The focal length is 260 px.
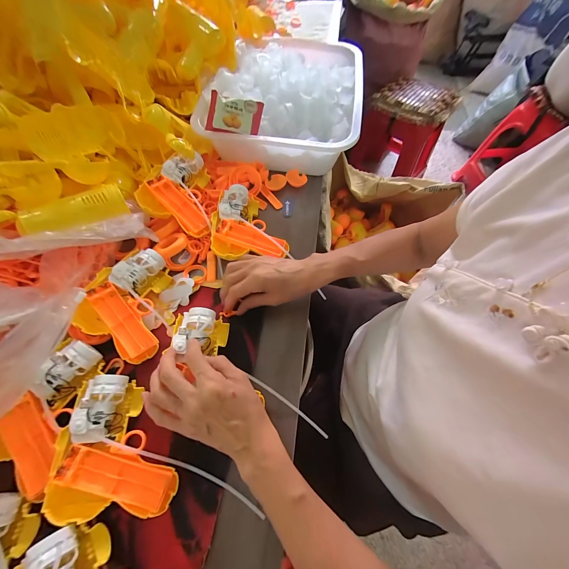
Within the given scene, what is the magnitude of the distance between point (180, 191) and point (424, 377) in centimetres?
42.4

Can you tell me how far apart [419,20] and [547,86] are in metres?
0.623

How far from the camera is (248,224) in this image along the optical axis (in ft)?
1.366

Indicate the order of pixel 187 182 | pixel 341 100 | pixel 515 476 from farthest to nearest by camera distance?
pixel 341 100 → pixel 187 182 → pixel 515 476

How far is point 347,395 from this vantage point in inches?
15.75

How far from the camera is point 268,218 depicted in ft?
1.531

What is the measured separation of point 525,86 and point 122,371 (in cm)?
226.7

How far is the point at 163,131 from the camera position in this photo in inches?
16.72

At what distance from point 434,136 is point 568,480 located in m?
1.473

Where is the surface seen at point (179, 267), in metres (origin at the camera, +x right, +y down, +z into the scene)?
(-0.167, -0.027, 0.406)

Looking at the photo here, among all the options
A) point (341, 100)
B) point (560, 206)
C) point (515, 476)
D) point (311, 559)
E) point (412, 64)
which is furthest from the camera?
point (412, 64)

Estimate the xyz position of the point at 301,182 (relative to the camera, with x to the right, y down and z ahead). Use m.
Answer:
(0.033, -0.194, 0.486)

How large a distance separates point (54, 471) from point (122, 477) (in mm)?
66

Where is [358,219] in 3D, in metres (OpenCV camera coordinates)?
(0.279, -0.244, 0.958)

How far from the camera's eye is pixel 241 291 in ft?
1.088

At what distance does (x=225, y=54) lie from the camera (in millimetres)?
521

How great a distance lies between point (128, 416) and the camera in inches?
11.71

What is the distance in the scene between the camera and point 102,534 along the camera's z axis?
0.251 metres

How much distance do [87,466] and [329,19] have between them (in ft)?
4.285

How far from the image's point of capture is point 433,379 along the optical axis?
0.756ft

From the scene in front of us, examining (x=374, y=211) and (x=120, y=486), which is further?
(x=374, y=211)

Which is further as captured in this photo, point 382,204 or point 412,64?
point 412,64

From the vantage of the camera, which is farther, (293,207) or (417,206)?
(417,206)
